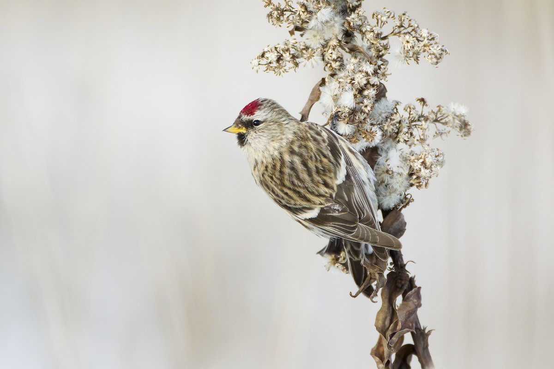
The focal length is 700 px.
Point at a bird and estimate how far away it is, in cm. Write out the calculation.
Location: (315, 181)
Opposite edges: (244, 106), (386, 258)
Size in the image = sqrt((386 - 244)^2 + (258 - 106)^2) = 208 px
Actual size ≈ 11.3 cm
Depth = focal length * actual size / size in the image = 700 * 11.3 / 208 = 38.0 cm
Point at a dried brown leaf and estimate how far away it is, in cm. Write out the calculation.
Location: (406, 316)
Opposite edges: (392, 345), (419, 287)
Size in the image = sqrt((419 - 392)^2 + (345 - 287)^2) = 64 px
Actual size ≈ 2.9 cm
Depth = focal length * actual size / size in the image = 700 * 2.9 / 64 = 31.7 cm
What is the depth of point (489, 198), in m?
0.525
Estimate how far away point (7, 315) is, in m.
0.522
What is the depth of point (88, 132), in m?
0.527
